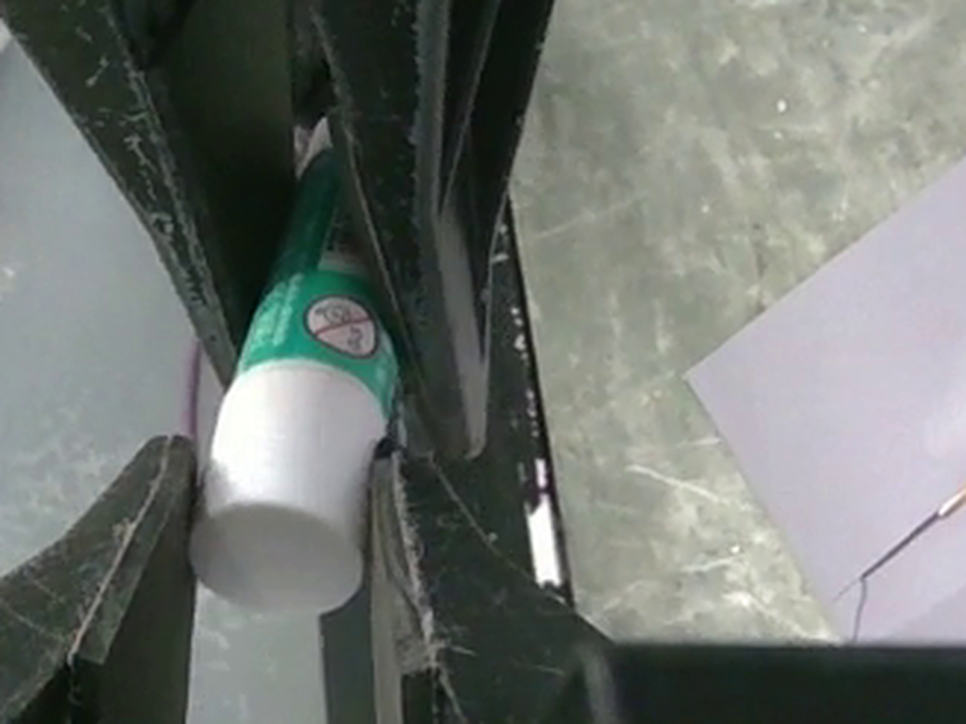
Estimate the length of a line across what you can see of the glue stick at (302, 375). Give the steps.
Real size: about 1.8 cm
Endpoints: (240, 364), (393, 392)
Size in pixels = sqrt((393 - 240)^2 + (392 - 364)^2) = 156 px
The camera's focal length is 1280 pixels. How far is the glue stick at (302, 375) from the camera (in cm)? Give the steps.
Depth = focal length * real size / size in pixels = 1280 * 1.8 / 156 = 14.8 cm
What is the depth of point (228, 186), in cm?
16.3
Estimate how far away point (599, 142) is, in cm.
51.0
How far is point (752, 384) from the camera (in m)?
0.433
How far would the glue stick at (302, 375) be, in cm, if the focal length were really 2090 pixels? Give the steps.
Depth = focal length * real size / size in pixels = 2090 * 1.8 / 156 = 24.1 cm
